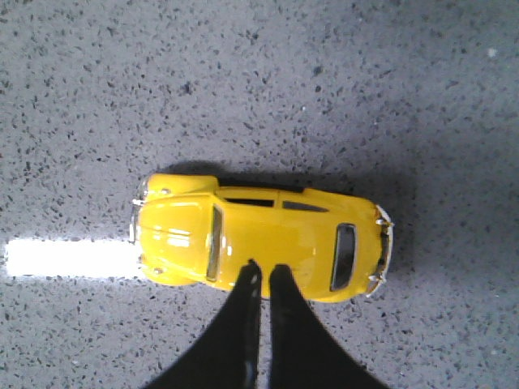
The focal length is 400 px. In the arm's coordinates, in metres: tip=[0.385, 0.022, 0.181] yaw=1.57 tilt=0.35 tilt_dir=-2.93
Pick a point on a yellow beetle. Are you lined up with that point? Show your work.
Yellow beetle: pixel (197, 228)
Where the gripper would land: (274, 249)
Error right in the image: about -0.029 m
Error up in the image: about 0.014 m
Image right, in the arm's axes = (cos(yaw), sin(yaw)) = (cos(1.57), sin(1.57)) = (0.001, 1.000)
Image up, in the arm's axes = (-sin(yaw), cos(yaw)) = (-1.000, 0.001)
Move = error right * image right + error up * image up = -0.029 * (0.001, 1.000) + 0.014 * (-1.000, 0.001) = (-0.014, -0.029) m
Target = tip + move = (0.385, 0.022) + (-0.014, -0.029) = (0.371, -0.007) m
Distance to move = sqrt((-0.014)^2 + (-0.029)^2) = 0.032 m
Lined up (within 0.02 m)? 0.032 >= 0.02, so no
